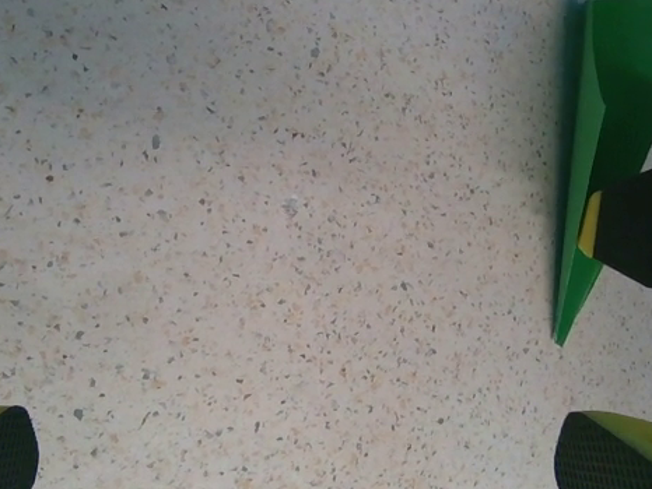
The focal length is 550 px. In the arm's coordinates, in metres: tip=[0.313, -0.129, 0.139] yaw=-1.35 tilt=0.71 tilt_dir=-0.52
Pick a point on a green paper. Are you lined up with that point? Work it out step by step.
Green paper: pixel (640, 41)
Where the gripper would land, going straight down: (125, 336)
Error right in the image: about 0.285 m
Error up in the image: about 0.155 m
Image right, in the arm's axes = (cos(yaw), sin(yaw)) = (cos(-1.35), sin(-1.35)) = (0.219, -0.976)
Image up, in the arm's axes = (-sin(yaw), cos(yaw)) = (0.976, 0.219)
Move = error right * image right + error up * image up = 0.285 * (0.219, -0.976) + 0.155 * (0.976, 0.219) = (0.214, -0.244) m
Goal = tip + move = (0.313, -0.129) + (0.214, -0.244) = (0.527, -0.373) m
Distance to move = sqrt(0.214^2 + (-0.244)^2) = 0.325 m
Lined up (within 0.02 m)? 0.325 >= 0.02, so no
